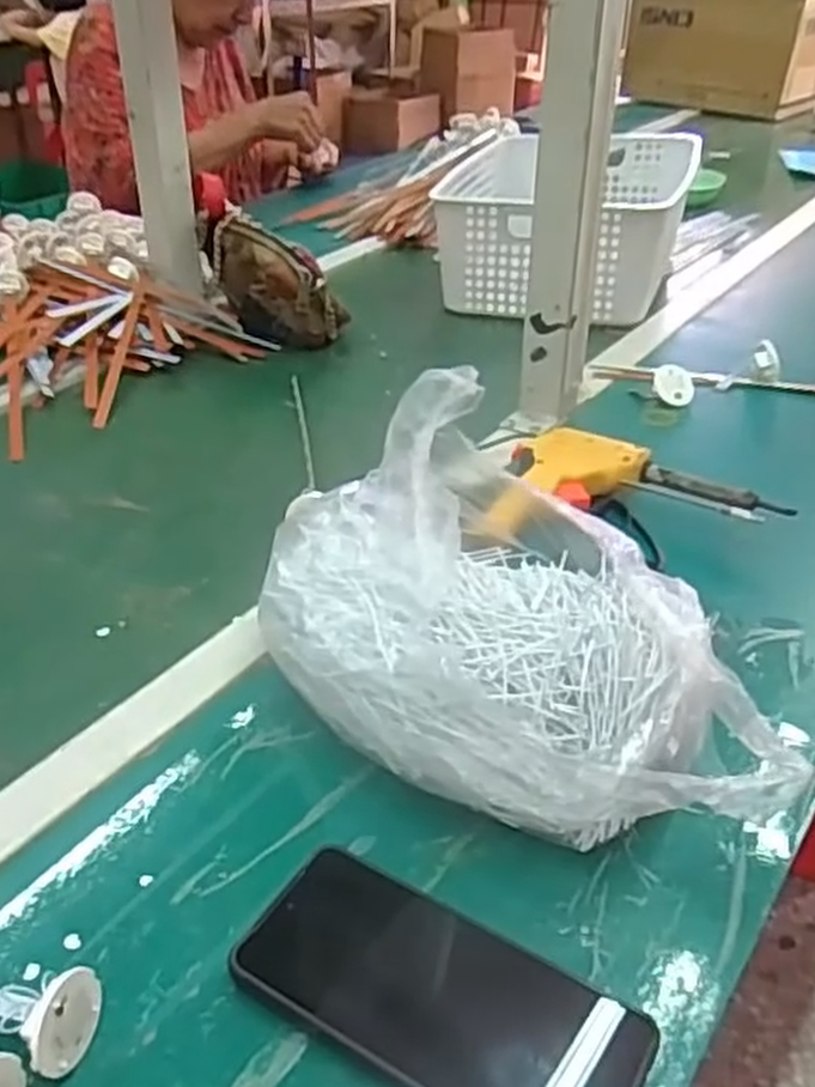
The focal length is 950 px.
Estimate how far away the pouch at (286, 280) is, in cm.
99.1
